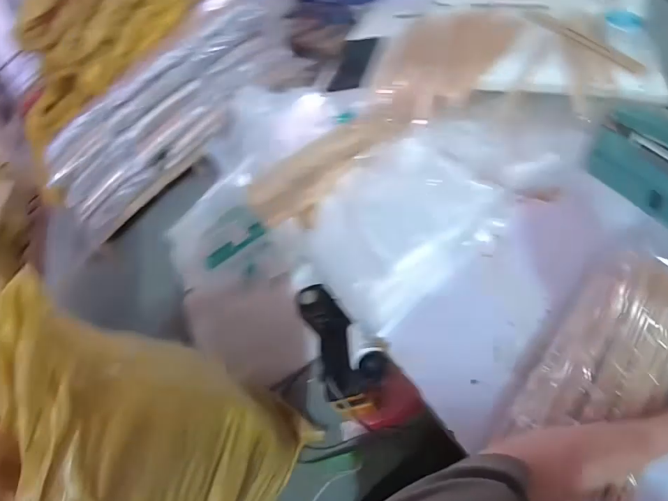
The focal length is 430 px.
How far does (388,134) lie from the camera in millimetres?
605

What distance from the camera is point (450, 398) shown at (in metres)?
0.438

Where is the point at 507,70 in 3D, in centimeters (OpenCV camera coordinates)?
(23.8, -26.9, 54.8)

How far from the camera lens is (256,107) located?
149.2cm

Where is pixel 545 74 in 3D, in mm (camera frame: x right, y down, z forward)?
(289, -263, 527)

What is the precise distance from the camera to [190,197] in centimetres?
151.9

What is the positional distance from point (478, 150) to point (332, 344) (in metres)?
0.421

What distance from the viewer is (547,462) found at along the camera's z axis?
289 mm

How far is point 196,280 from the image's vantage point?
122.2 cm

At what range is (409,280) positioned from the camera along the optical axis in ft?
1.784

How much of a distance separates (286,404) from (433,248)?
2.018 ft

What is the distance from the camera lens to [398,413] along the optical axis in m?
0.826

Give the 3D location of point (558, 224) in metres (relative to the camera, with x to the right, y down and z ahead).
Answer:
(0.297, -0.038, 0.515)

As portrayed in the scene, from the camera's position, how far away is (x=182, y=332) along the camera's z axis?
1.228 metres
